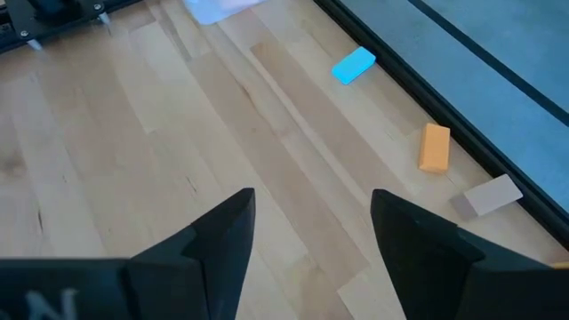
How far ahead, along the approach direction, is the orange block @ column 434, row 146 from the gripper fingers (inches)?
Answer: 9.8 in ahead.
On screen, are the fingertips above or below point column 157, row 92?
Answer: The fingertips appear below point column 157, row 92 in the photo.
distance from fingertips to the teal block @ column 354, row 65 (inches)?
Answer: About 14.0 in.
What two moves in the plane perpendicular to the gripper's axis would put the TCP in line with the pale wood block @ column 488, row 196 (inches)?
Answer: Aligning the claw with the pale wood block @ column 488, row 196 in the gripper's frame takes 8.5 in to the right and 3.7 in down.
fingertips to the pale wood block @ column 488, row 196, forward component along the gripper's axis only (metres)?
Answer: Approx. 0.188 m.
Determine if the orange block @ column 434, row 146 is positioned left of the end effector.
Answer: No.
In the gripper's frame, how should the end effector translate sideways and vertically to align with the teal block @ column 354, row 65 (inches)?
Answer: The sideways and vertical offset from the gripper's axis to the teal block @ column 354, row 65 is 3.5 in to the right and 1.5 in up.
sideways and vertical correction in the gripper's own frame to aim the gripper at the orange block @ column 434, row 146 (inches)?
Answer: The sideways and vertical offset from the gripper's axis to the orange block @ column 434, row 146 is 6.9 in to the right and 2.2 in down.
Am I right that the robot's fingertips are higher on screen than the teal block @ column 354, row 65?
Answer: No.
